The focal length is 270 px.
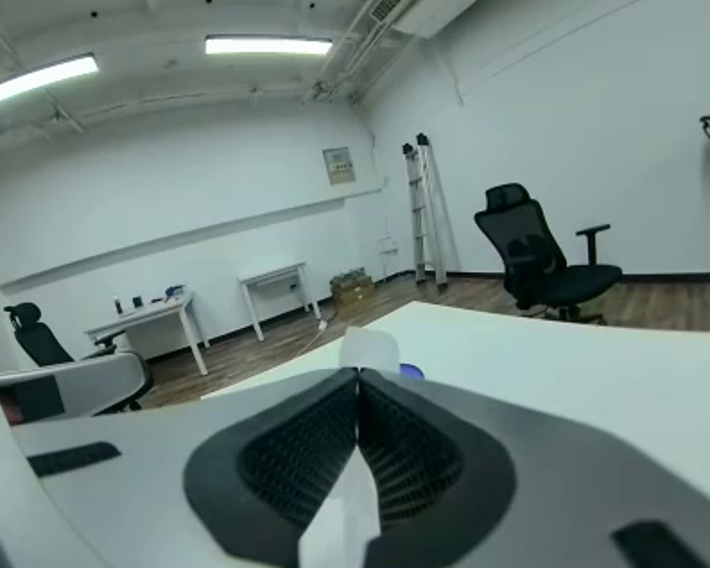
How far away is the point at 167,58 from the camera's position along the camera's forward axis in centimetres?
186.5

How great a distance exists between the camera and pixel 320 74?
258.2 centimetres

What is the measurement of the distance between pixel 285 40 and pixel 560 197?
2729 mm

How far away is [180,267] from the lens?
291.2cm

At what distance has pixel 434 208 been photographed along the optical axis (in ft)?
10.186

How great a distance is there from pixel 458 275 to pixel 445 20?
2833 millimetres

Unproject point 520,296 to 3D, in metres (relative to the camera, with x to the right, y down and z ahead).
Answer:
(0.904, 0.091, 1.360)

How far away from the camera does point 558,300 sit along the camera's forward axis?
3.777ft

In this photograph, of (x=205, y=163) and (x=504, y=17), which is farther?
(x=205, y=163)

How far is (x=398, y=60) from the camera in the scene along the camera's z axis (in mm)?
2705

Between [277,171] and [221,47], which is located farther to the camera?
[277,171]

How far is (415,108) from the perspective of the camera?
2.830 meters

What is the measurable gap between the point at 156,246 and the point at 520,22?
4.388 meters

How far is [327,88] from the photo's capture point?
300.3 centimetres

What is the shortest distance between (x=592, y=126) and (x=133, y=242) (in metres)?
4.593

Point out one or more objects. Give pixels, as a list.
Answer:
- pack [407,368]
- wet wipe [366,348]

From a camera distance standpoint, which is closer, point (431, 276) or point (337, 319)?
point (337, 319)

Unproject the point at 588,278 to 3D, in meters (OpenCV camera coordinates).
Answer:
(1.230, 0.014, 1.173)
